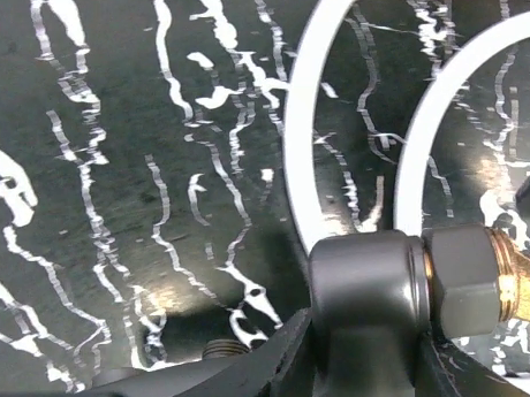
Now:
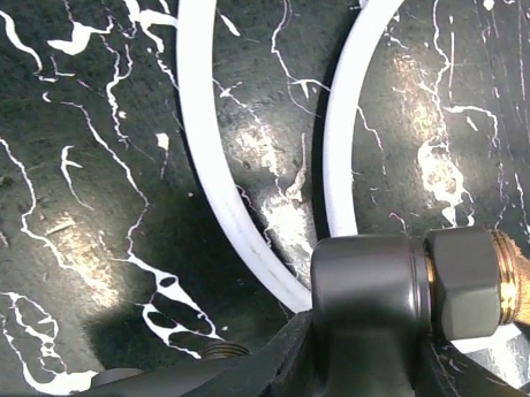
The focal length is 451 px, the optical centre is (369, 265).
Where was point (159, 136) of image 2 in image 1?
[264, 171]
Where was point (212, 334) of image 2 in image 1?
hidden
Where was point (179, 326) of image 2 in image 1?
[259, 333]
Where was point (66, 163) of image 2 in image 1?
[194, 187]
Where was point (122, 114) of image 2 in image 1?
[241, 152]
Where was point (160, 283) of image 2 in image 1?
[249, 293]
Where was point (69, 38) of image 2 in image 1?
[211, 97]
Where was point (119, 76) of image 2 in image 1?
[243, 124]
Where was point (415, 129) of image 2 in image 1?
[479, 179]
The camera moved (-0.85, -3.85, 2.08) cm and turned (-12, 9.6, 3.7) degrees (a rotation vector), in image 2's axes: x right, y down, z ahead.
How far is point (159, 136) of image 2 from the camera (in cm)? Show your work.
Match in image 1: (264, 171)
Lens distortion: small
With the camera's turn undone = (264, 171) rotated by (12, -9.6, -3.7) degrees = (159, 68)
Parallax in y = 68 - 136 = -68 px
Pixels from centre = 68 - 265 = -197 px
Depth = (focal length * move down - pixels from centre * move ahead) / parallax = (451 * (-3.85) - (-197) * 2.08) / (-68) = (-1736.35 - (-409.76)) / (-68) = -1326.59 / (-68) = 19.5 cm
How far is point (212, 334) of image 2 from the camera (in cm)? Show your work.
Match in image 1: hidden, so can't triangulate
Depth by eye: about 23.1 cm
